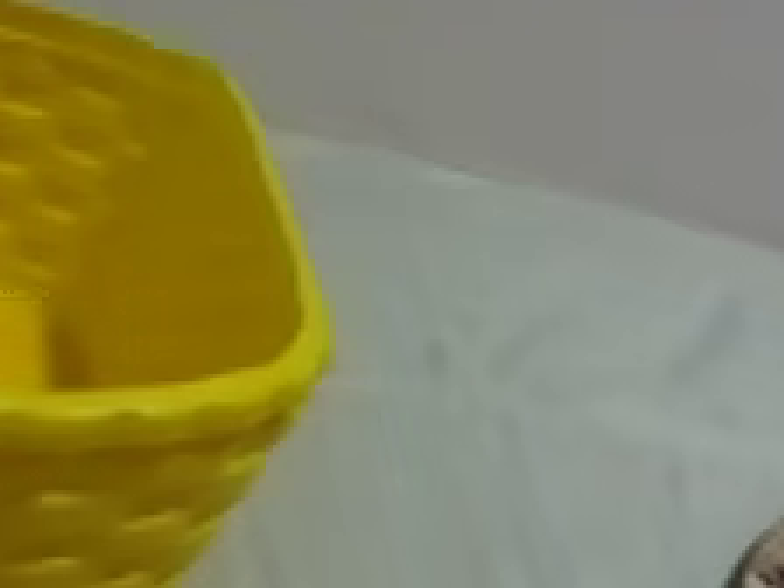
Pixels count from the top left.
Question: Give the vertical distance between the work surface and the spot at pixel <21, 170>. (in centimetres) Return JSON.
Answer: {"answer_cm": 5.0}

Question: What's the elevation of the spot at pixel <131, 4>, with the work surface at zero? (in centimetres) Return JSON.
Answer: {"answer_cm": 4.7}

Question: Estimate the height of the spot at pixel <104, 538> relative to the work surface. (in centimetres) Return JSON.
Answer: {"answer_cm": 6.9}

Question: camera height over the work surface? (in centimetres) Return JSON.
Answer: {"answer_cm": 28.2}

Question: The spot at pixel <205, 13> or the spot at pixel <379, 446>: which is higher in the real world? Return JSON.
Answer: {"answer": "spot at pixel <205, 13>"}

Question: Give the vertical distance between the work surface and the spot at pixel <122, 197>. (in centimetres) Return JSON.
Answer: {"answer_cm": 5.3}

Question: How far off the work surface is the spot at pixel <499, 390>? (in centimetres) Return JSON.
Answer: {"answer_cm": 0.0}

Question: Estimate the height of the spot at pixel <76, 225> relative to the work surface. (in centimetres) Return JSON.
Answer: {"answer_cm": 3.5}

